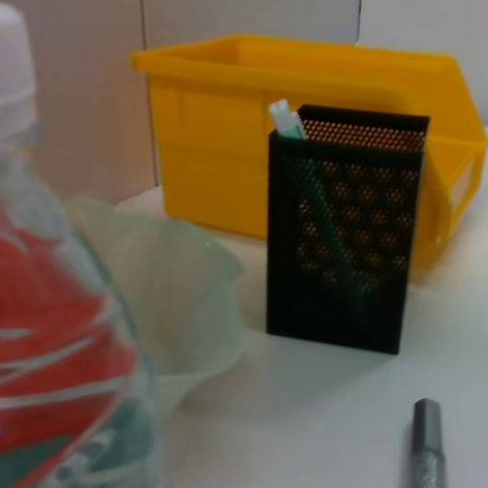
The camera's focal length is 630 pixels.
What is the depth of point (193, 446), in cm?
26.3
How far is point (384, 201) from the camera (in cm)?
29.3
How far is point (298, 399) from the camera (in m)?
0.292
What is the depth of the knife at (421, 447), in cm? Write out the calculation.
Actual size ≈ 1.3 cm
Endpoints: (408, 447), (443, 447)
Apparent size = 443 - 408 = 35 px
Distance = focal length * actual size / apparent size = 630 * 1.3 / 35 = 23.4 cm
